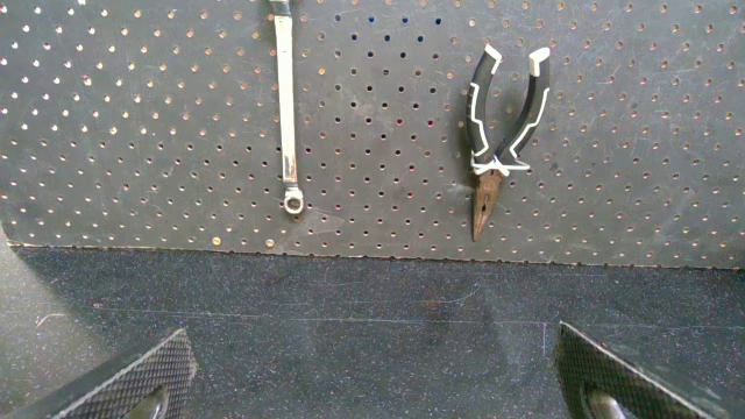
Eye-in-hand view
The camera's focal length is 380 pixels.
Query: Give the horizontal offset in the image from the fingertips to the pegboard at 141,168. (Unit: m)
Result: 0.218 meters left
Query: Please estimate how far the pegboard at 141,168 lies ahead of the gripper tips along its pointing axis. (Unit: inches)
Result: 9.3 inches
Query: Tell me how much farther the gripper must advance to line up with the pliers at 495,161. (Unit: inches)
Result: 8.8 inches
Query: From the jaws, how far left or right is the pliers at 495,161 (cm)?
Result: 9.0 centimeters right
